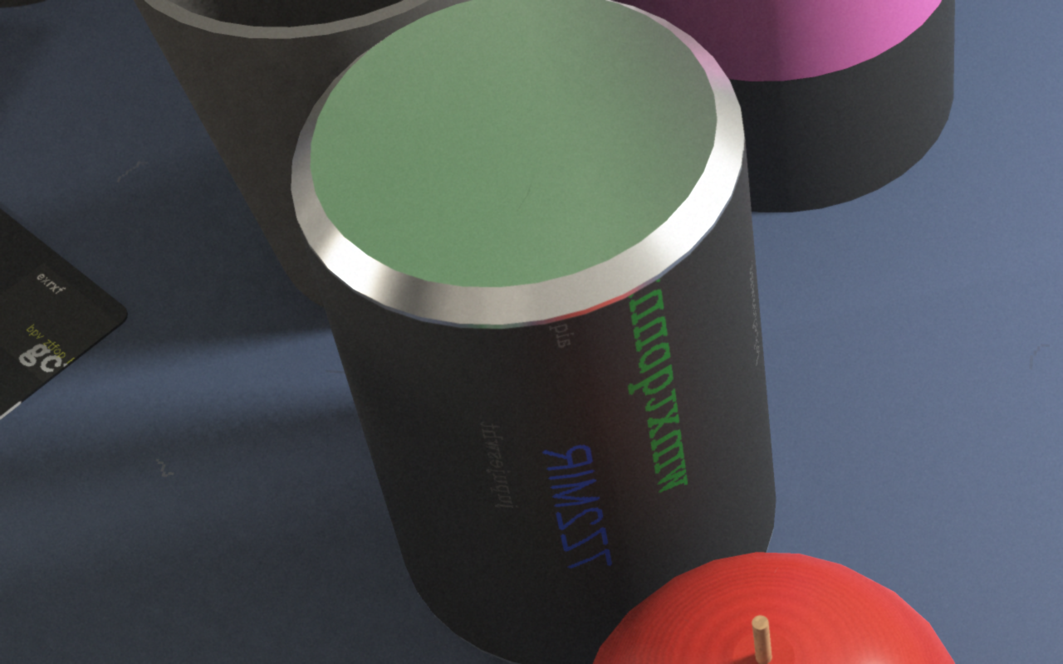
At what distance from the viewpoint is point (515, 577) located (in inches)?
15.75

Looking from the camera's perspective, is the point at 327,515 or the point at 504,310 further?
the point at 327,515

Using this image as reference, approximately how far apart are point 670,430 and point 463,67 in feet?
0.227

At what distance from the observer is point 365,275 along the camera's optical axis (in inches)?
13.86

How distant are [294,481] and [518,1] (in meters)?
0.127

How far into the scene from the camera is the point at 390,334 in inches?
14.03

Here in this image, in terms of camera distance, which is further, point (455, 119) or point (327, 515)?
point (327, 515)

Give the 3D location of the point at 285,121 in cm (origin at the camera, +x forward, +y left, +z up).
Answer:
(43.1, 4.7, 4.0)

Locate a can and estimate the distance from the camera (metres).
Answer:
(545, 310), 0.344 metres

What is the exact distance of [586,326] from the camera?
13.68 inches

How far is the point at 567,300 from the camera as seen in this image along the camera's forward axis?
344 mm

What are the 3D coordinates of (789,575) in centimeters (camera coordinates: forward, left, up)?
(36.6, -4.2, -3.9)

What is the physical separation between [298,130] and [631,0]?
0.260ft

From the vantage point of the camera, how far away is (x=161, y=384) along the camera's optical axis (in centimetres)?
48.6

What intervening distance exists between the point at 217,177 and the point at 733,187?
197mm

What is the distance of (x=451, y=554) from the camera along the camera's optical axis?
40.4 cm

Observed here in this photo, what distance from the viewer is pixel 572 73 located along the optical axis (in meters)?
0.372

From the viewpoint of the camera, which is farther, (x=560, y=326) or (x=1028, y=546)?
(x=1028, y=546)
